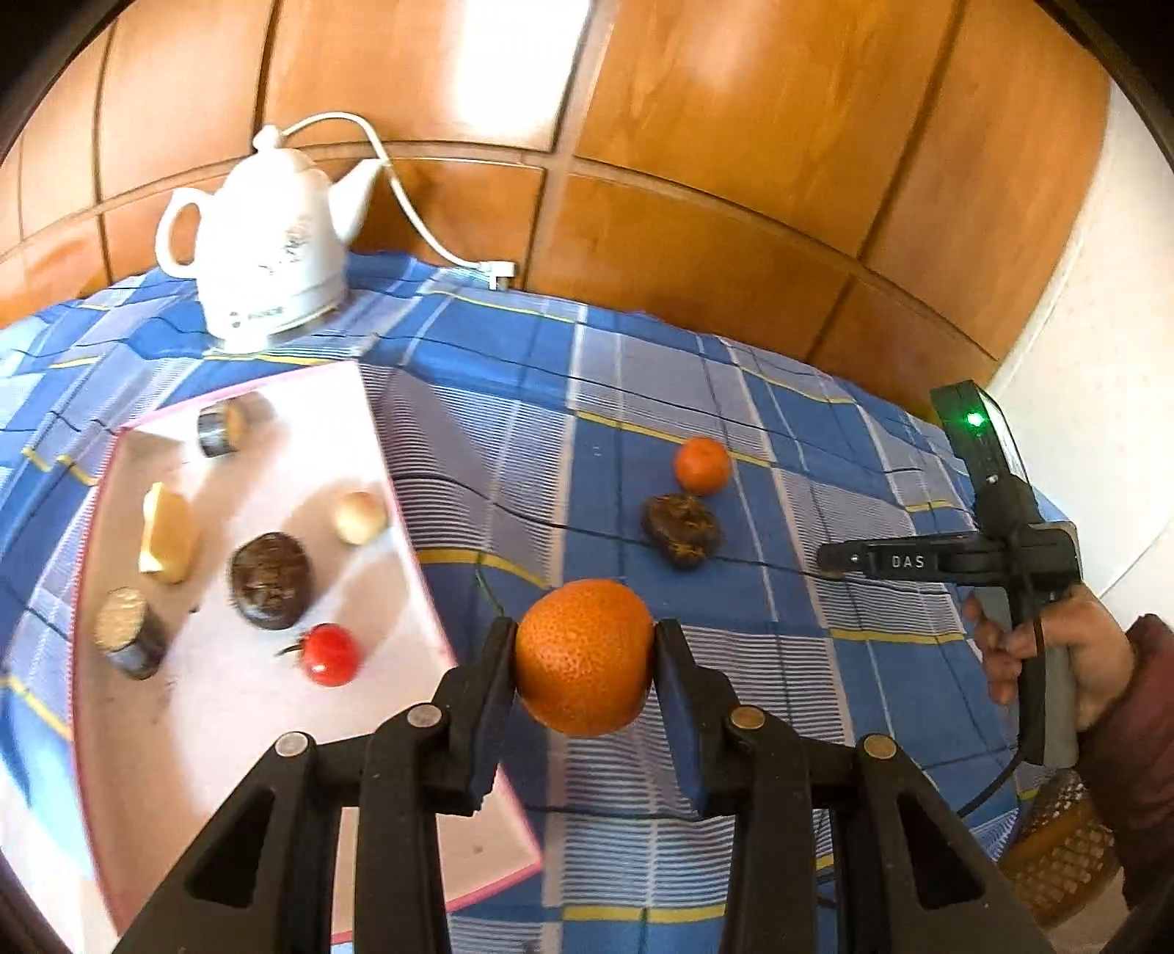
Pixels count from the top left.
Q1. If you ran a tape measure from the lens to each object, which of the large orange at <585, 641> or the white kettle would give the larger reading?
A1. the white kettle

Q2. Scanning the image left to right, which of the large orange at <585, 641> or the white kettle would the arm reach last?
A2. the large orange

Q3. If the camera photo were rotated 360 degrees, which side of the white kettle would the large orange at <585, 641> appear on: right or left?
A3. right

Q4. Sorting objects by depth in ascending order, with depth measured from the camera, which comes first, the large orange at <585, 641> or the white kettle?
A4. the large orange

